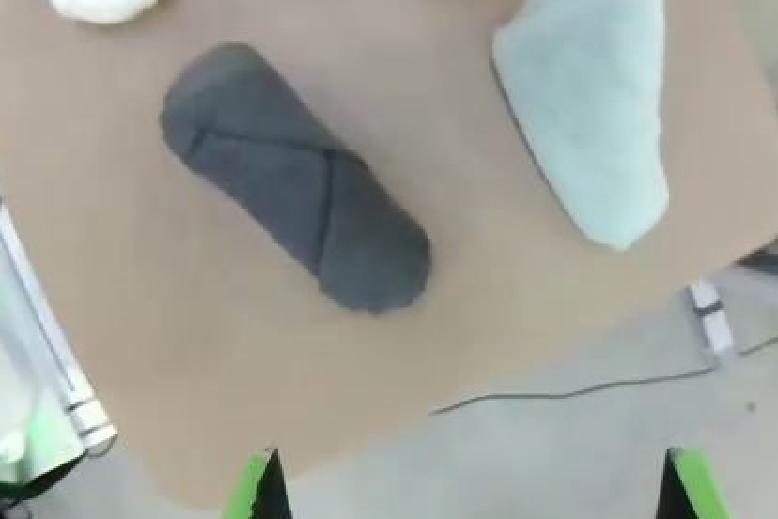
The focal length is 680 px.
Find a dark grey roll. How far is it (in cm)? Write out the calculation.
Position in the image: (239, 126)
Edge pixels: (184, 70), (413, 299)
Size in pixels = √((413 − 184)² + (299 − 70)²) = 324 px
True size ≈ 20.7 cm
Distance from the camera = focal length × true size / size in pixels = 680 × 20.7 / 324 = 43.4 cm
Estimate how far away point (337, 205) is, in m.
0.413
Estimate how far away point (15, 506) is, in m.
1.339
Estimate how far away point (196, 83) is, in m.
0.388
